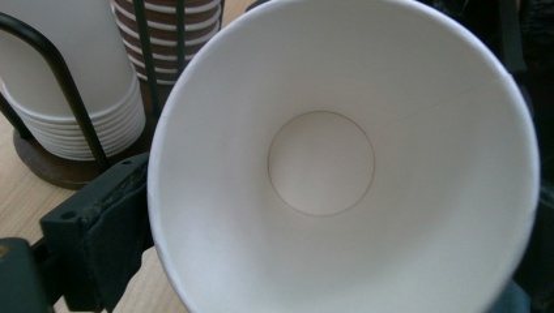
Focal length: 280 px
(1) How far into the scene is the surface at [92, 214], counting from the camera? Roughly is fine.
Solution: Approximately 6 centimetres.
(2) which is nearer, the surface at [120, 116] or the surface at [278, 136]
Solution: The surface at [278, 136].
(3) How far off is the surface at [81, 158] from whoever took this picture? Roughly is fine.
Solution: Approximately 20 centimetres.
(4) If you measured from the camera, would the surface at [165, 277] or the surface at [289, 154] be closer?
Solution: The surface at [289, 154].
